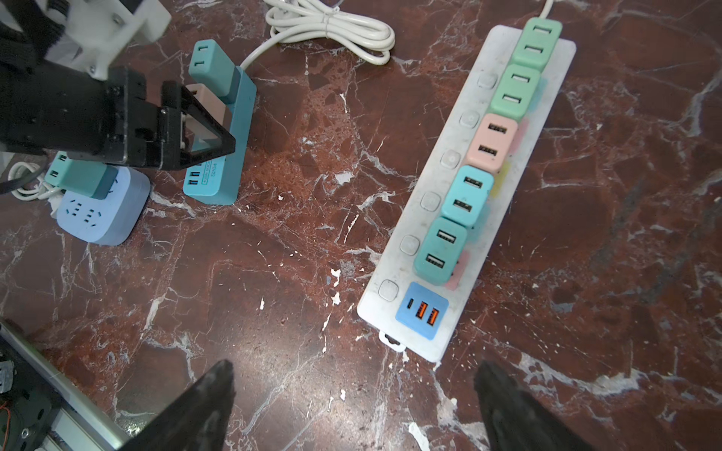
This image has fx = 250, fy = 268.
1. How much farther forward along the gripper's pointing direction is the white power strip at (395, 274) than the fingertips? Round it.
Only counting the approach direction, the white power strip at (395, 274) is forward of the fingertip plane by 5 inches.
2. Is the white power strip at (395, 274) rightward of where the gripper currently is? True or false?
True.
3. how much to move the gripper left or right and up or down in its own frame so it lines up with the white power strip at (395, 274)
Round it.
The alignment correction needed for the white power strip at (395, 274) in gripper coordinates is 2 inches to the right and 2 inches down.
